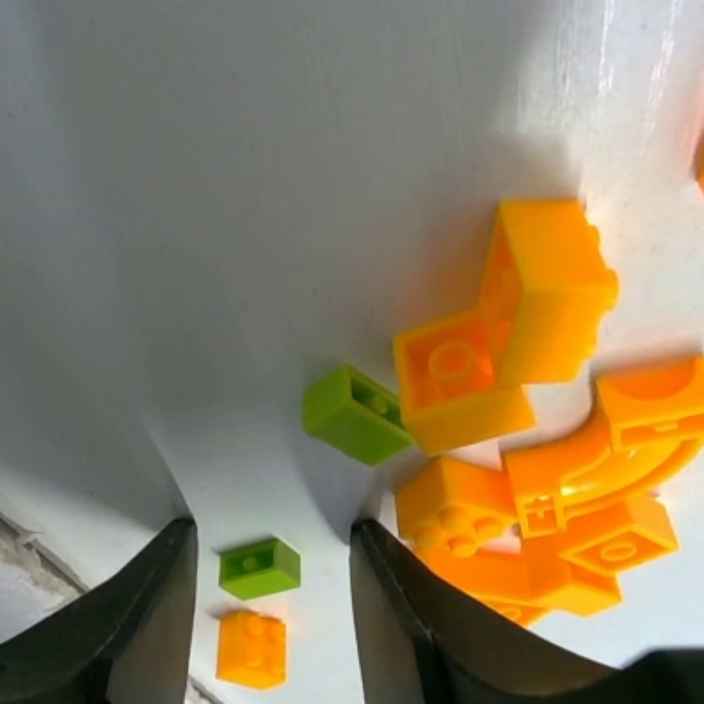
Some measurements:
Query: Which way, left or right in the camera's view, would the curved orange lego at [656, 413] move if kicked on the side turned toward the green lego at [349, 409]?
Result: Right.
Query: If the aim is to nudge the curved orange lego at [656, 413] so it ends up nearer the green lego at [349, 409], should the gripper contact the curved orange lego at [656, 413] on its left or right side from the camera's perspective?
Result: Right.
